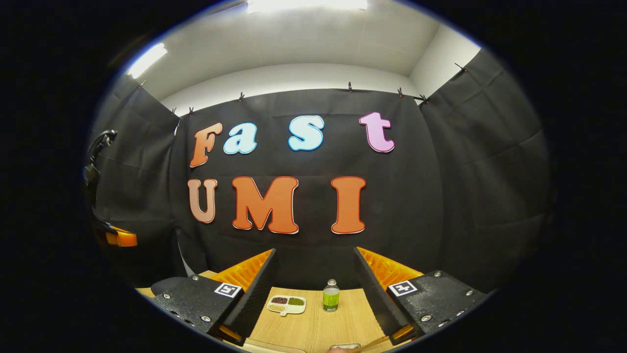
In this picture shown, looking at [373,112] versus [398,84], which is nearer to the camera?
[373,112]

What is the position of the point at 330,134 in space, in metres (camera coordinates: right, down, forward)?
(0.076, -0.260, 0.766)

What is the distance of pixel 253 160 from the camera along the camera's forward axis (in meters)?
0.754

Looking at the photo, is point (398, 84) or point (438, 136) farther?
point (398, 84)

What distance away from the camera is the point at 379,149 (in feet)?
2.437

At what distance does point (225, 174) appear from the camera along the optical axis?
0.746 m

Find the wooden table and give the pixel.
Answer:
(318, 329)

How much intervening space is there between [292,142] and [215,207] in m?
0.590

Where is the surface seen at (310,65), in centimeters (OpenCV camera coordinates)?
(-6.6, -163.0, 146.6)

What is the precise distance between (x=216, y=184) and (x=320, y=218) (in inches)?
23.58

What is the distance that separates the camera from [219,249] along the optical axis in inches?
27.89

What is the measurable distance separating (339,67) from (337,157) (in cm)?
169.7

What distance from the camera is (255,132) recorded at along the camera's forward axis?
2.538 ft

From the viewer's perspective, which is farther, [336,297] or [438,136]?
[438,136]

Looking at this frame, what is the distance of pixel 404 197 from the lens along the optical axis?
691mm

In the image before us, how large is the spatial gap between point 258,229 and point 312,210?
301 millimetres

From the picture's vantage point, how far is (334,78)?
1.436 meters

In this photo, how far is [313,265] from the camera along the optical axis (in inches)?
26.43
